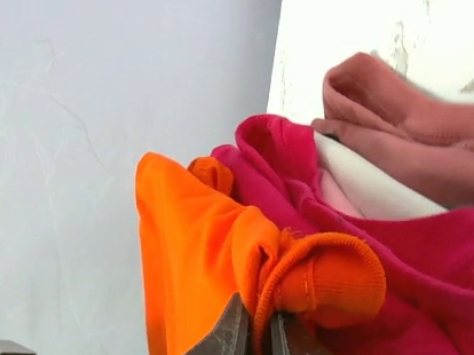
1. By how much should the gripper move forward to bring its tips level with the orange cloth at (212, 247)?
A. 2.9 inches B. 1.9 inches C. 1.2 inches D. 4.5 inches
C. 1.2 inches
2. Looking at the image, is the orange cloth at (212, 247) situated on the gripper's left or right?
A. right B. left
B. left
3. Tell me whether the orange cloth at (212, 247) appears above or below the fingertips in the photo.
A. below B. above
B. above
